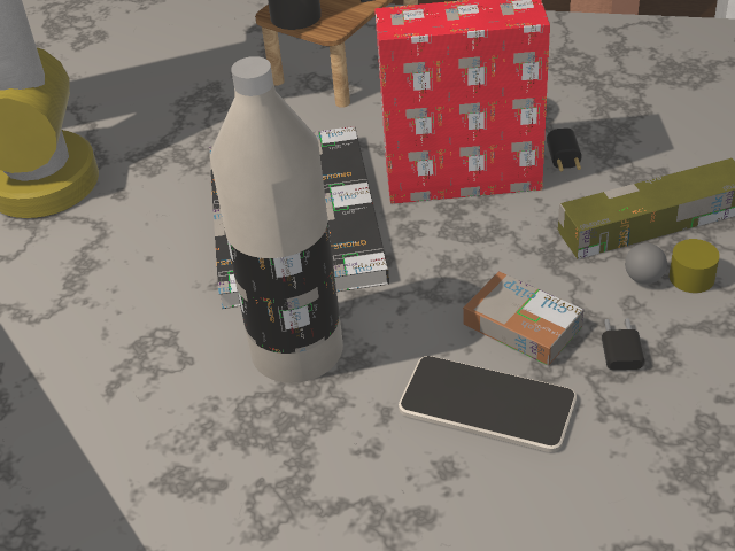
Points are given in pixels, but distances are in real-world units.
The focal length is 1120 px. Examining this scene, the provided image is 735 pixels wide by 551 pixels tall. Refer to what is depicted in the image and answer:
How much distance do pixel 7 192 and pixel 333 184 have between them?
0.35m

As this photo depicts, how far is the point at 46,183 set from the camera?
4.000 feet

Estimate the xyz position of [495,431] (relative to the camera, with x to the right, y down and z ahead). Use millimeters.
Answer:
(110, 134, 963)

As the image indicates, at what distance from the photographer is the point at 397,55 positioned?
108.1cm

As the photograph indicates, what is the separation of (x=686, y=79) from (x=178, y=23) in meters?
0.67

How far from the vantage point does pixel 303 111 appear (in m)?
1.34

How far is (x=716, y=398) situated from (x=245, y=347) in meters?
0.43

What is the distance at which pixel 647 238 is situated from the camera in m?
1.14

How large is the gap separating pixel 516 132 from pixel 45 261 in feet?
1.67

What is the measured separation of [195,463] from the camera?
970 mm

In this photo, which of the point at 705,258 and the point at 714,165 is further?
the point at 714,165

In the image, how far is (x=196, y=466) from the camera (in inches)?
38.08

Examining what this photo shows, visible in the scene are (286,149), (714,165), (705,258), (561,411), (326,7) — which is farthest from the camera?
(326,7)

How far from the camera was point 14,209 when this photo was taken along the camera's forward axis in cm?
122.1

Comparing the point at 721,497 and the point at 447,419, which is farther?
the point at 447,419

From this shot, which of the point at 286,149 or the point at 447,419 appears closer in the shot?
the point at 286,149

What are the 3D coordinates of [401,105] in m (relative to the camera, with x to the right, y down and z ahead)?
(0.034, -0.170, 1.121)

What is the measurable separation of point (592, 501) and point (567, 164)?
0.44 meters

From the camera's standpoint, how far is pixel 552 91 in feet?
4.40

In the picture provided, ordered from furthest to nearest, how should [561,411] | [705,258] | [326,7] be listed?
[326,7] → [705,258] → [561,411]

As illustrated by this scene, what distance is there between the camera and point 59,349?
1.08m

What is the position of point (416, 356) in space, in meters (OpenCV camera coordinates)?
(0.045, 0.075, 1.043)

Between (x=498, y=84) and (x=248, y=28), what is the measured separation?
502 mm
